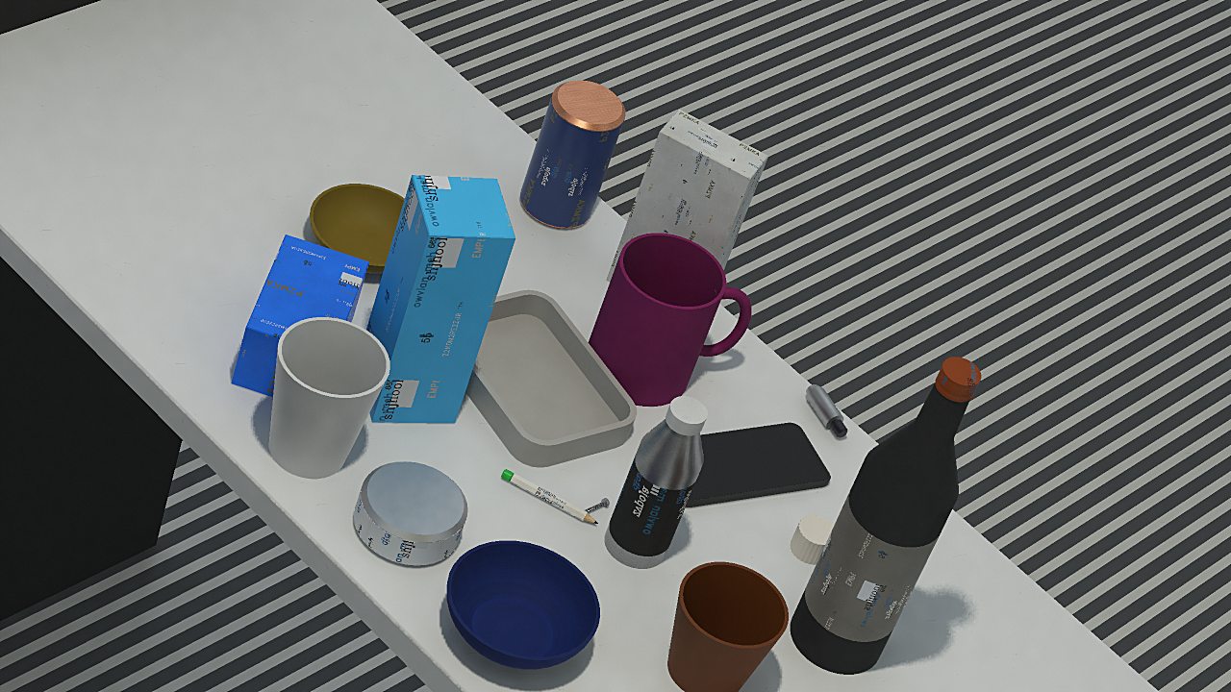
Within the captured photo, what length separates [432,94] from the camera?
2.859m

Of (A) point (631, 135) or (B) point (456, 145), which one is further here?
(A) point (631, 135)

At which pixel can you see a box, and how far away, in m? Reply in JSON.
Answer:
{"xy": [295, 299], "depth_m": 2.517}

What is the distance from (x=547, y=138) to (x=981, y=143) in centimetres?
192.9

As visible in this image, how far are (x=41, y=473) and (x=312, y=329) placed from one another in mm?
925

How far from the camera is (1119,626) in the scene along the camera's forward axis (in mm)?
3894

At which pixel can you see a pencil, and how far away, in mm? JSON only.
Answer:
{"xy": [547, 496], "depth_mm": 2515}

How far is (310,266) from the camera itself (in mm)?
2550

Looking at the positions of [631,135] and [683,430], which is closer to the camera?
[683,430]

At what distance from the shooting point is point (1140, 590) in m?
3.951

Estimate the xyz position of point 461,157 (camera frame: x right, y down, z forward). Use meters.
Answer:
(-0.138, -0.169, 2.806)

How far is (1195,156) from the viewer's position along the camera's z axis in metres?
4.672

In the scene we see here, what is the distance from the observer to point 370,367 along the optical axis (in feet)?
8.061

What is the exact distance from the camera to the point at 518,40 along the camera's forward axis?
443.3cm

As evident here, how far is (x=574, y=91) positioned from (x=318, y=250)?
0.292 metres

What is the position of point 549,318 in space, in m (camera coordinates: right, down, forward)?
(-0.056, -0.023, 2.662)

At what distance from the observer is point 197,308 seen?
101.34 inches

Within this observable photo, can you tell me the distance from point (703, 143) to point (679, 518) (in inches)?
13.51

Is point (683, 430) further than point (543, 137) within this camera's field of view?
No
